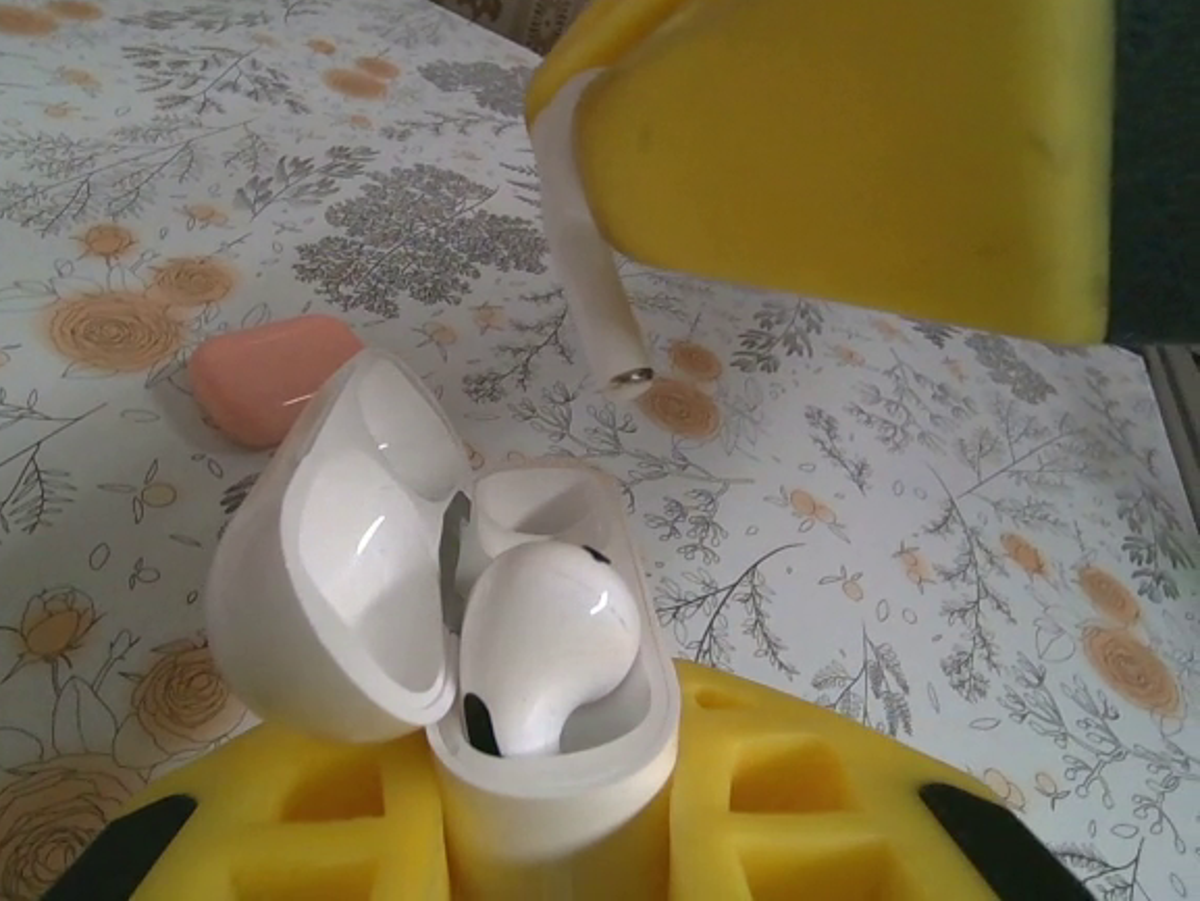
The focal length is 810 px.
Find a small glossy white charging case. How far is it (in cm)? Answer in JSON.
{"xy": [329, 589], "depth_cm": 6.1}
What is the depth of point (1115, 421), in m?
0.477
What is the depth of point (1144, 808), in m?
0.262
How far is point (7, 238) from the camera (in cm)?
30.0
